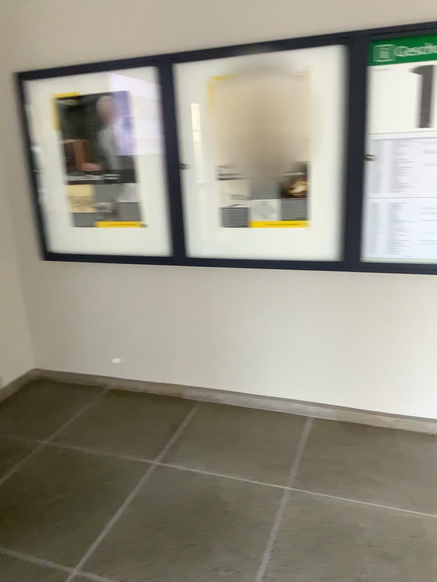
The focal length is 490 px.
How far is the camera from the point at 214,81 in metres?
2.51

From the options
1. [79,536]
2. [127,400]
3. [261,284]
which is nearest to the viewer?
[79,536]

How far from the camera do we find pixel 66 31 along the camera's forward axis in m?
2.71

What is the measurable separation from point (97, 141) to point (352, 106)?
1451 millimetres

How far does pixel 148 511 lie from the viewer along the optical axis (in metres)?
2.12

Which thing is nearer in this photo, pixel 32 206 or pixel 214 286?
pixel 214 286

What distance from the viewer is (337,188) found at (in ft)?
8.14

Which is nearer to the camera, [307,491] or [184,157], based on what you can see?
[307,491]

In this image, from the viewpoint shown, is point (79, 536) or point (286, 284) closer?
point (79, 536)

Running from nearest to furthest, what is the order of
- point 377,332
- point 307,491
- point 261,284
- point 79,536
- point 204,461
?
1. point 79,536
2. point 307,491
3. point 204,461
4. point 377,332
5. point 261,284

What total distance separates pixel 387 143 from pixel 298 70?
563 mm

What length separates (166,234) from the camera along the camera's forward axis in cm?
286

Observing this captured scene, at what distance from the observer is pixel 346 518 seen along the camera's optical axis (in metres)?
2.03

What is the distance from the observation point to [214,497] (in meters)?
2.19

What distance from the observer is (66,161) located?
2961 mm

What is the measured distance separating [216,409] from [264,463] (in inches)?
23.3

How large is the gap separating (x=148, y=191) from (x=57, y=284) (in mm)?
991

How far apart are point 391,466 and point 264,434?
2.19ft

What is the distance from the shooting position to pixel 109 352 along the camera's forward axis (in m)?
3.27

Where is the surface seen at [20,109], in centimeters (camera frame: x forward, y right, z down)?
(298, -121, -108)

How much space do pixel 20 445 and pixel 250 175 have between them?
6.33ft

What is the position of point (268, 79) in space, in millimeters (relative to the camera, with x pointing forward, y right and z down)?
(2424, 255, -1025)

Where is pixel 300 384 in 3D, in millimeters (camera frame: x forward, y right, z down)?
(2850, 487, 585)
